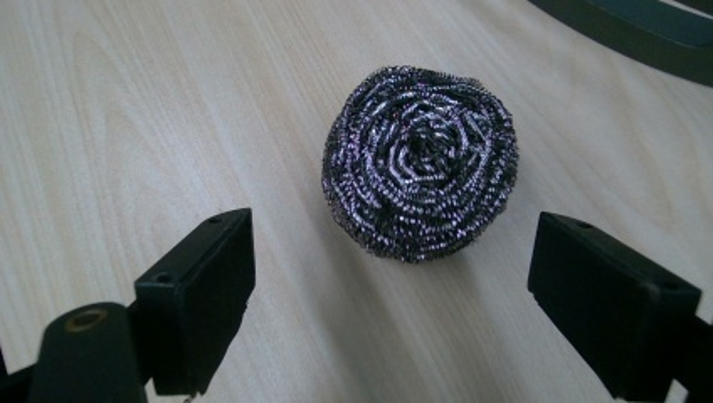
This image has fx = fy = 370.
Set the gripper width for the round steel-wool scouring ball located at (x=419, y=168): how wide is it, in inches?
Roughly 2.2 in.
